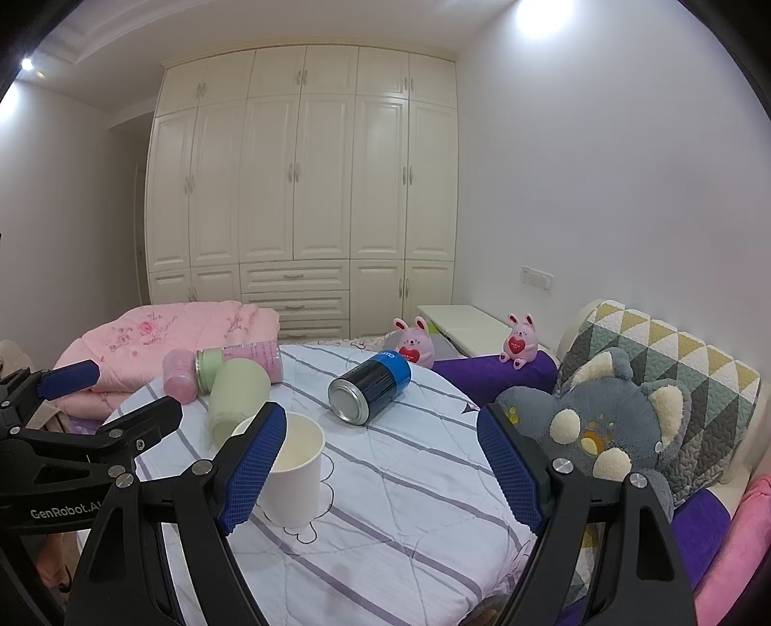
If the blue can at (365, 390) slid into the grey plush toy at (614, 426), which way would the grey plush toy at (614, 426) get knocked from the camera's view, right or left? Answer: right
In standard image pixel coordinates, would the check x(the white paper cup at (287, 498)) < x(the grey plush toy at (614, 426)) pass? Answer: yes
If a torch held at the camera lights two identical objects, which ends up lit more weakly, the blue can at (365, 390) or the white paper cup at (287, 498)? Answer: the blue can
